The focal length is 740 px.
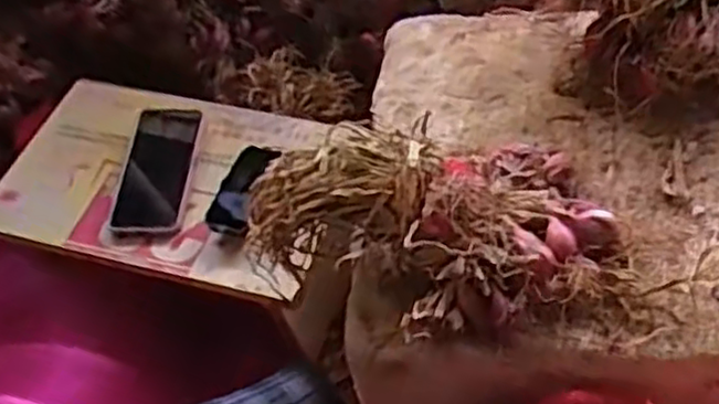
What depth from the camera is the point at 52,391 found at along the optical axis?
2.731 ft

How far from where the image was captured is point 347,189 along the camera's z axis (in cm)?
56.9

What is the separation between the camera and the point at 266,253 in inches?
23.68

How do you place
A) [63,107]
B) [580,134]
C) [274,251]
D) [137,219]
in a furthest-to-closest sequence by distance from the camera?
[63,107], [137,219], [580,134], [274,251]

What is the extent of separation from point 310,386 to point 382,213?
0.475 ft

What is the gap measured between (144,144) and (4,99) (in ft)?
0.886

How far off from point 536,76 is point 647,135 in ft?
0.410

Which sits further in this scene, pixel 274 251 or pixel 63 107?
pixel 63 107

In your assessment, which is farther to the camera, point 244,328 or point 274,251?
point 244,328

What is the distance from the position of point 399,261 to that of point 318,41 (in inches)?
20.62

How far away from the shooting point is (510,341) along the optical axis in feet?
1.746

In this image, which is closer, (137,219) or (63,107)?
(137,219)

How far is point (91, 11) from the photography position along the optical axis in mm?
1043

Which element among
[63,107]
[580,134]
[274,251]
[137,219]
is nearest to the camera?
[274,251]

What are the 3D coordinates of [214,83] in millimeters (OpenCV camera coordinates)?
(-187, -154, 1064)

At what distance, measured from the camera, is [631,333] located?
536mm

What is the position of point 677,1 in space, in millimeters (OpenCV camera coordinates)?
(263, -164, 604)

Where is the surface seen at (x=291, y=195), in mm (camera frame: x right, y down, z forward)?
(-49, -3, 579)

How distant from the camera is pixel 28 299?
2.690 feet

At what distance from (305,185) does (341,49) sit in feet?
1.539

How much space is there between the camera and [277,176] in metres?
0.584

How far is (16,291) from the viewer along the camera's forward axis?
0.819 metres

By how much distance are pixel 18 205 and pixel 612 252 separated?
0.656 meters
